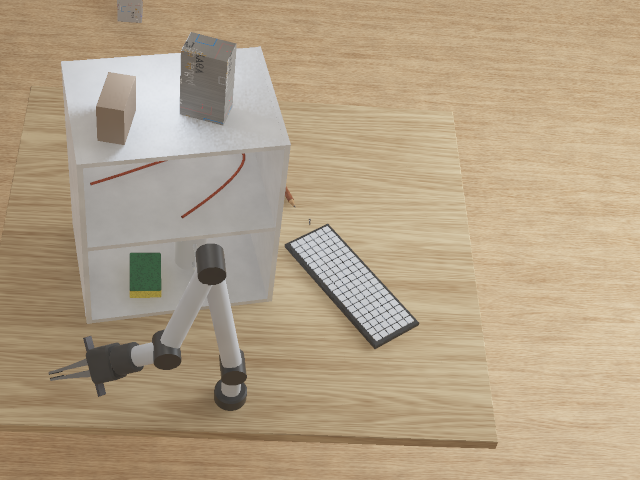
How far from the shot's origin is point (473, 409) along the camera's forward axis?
2.70 meters

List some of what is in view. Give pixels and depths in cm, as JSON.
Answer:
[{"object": "box", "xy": [116, 108], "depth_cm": 234.2}]

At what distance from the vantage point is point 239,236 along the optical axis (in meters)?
2.94

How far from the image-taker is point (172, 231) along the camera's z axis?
2.60 metres

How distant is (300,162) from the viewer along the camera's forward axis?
314.7 cm

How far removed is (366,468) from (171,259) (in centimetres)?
86.4

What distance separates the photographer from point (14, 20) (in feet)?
14.34

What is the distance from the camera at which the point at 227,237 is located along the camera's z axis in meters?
2.94

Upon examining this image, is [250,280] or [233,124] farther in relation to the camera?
[250,280]

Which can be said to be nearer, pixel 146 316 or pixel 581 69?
pixel 146 316

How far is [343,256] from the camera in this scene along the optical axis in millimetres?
2931

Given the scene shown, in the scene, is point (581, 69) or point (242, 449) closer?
point (242, 449)

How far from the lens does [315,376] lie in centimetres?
271.5

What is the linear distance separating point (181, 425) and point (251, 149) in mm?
614

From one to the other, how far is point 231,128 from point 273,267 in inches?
15.89

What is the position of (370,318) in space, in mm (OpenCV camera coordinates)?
(116, 180, 2816)

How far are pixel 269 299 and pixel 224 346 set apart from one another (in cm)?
37.5

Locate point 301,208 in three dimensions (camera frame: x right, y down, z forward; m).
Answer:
(-0.046, -0.078, 3.042)
